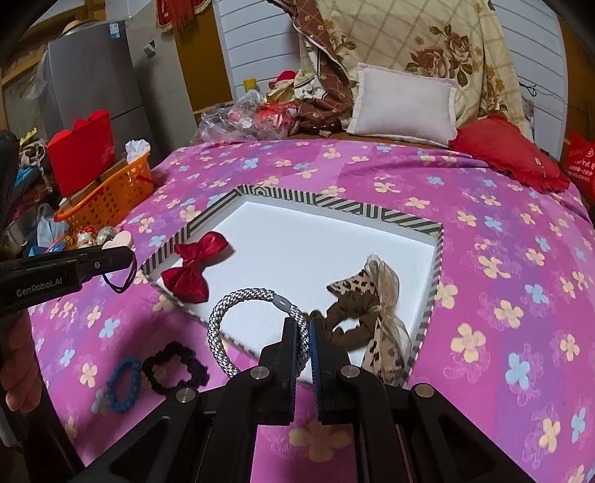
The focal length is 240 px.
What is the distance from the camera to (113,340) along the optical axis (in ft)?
0.737

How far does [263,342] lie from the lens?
20.9 cm

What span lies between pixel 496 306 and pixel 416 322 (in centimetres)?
11.0

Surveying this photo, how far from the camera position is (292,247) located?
30.6cm

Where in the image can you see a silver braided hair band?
[222, 329]

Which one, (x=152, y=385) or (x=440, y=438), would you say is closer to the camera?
(x=440, y=438)

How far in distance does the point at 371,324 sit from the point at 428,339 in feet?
0.220

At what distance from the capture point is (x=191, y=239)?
1.104 ft

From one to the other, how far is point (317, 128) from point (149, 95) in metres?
1.389

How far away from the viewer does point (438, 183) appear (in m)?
0.404

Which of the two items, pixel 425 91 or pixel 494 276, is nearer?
pixel 494 276

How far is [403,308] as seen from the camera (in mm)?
214

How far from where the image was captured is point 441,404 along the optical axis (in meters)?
0.049

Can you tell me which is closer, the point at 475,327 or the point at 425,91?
the point at 475,327

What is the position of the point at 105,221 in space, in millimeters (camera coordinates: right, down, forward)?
(-481, -64, 457)

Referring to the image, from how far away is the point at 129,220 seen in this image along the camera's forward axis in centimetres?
49.0

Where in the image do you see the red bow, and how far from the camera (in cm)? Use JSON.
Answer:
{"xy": [192, 270], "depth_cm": 27.6}

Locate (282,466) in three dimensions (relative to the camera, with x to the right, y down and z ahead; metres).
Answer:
(-0.012, 0.166, 0.118)

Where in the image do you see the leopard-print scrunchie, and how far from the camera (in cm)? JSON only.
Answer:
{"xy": [368, 310], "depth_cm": 19.0}

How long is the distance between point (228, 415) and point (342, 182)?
424mm
